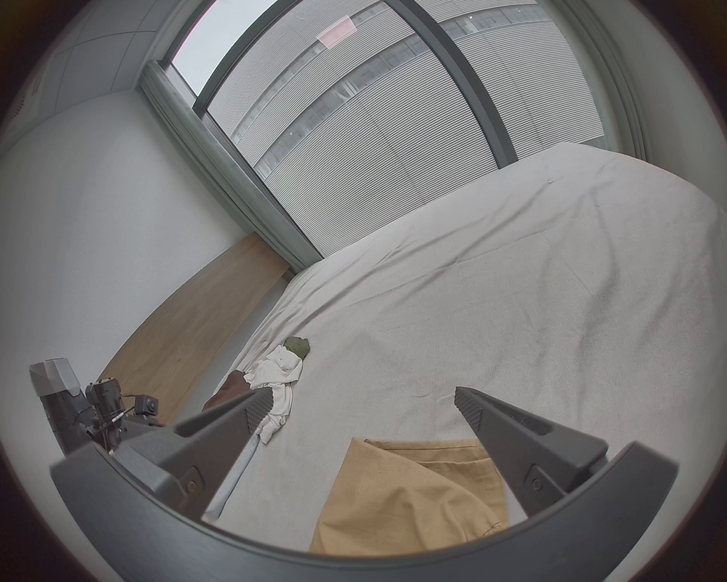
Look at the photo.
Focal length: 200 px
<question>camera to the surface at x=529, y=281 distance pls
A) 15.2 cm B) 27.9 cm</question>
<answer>B</answer>
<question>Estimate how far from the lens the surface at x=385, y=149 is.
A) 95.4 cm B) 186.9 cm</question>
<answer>A</answer>
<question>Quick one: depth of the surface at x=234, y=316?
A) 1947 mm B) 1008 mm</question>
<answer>B</answer>
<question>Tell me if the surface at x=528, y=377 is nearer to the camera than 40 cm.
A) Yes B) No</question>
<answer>A</answer>
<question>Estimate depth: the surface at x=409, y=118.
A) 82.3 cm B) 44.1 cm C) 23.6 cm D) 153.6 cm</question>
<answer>A</answer>
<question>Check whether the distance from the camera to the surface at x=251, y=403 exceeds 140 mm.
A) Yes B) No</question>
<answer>B</answer>
